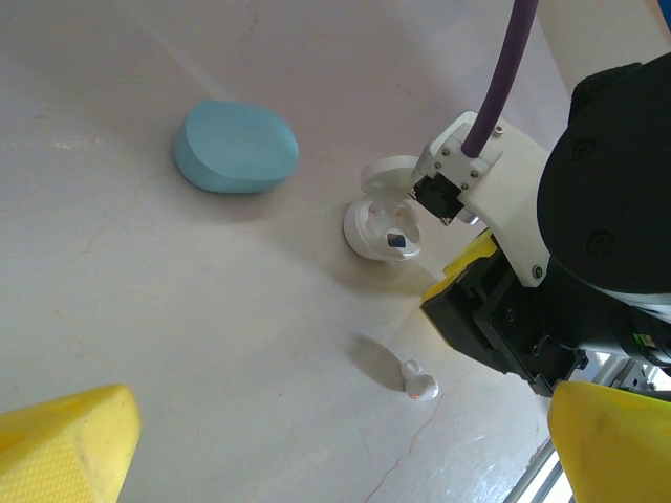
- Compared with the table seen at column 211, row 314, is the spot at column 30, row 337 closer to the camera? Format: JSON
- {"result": true}
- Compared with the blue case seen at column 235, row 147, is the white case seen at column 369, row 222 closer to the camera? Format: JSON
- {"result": false}
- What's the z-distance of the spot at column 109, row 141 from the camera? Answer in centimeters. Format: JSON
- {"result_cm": 17.9}
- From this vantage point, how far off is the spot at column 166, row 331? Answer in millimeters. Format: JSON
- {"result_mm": 173}
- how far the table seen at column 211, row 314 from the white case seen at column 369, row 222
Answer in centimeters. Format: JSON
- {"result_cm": 10.5}
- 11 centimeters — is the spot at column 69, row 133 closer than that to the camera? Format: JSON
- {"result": false}
